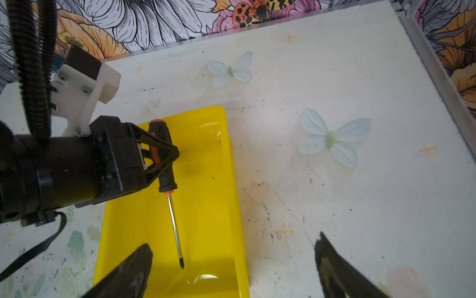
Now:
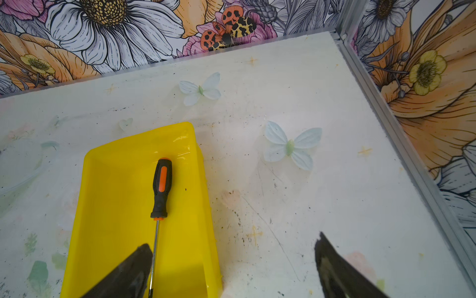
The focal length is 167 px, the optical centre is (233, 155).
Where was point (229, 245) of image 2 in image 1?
[257, 239]
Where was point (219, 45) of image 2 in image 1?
[252, 20]
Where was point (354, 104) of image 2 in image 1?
[416, 91]
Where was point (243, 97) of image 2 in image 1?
[277, 79]
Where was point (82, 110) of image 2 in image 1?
hidden
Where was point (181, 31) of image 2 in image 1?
[213, 4]
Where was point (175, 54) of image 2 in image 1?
[204, 30]
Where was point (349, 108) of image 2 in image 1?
[409, 97]
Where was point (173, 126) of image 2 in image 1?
[203, 109]
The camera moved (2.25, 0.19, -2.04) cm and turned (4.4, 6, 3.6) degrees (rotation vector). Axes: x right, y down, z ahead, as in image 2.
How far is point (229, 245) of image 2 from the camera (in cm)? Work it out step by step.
Match in image 1: (257, 239)
Lens distortion: small, but non-square pixels can throw off triangulation
Estimated depth ≈ 25.3 cm
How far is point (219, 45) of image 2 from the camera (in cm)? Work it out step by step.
Match in image 1: (252, 20)
Lens distortion: small, but non-square pixels can throw off triangulation
Estimated depth ≈ 46.8 cm
